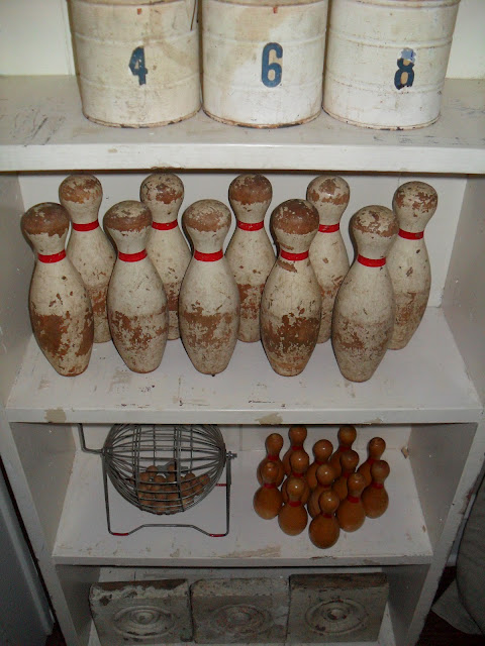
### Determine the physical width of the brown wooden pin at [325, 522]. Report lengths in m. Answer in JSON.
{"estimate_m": 0.04}

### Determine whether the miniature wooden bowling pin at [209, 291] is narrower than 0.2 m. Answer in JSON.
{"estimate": true}

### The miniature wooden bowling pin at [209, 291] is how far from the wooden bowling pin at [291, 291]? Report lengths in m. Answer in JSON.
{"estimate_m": 0.11}

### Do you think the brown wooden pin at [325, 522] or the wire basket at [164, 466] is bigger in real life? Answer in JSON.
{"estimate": "wire basket"}

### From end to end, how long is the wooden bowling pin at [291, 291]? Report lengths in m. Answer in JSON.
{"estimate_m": 0.24}

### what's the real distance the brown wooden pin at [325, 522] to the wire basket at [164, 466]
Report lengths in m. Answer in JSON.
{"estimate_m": 0.32}

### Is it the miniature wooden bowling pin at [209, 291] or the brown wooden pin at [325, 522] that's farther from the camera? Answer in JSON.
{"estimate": "brown wooden pin"}

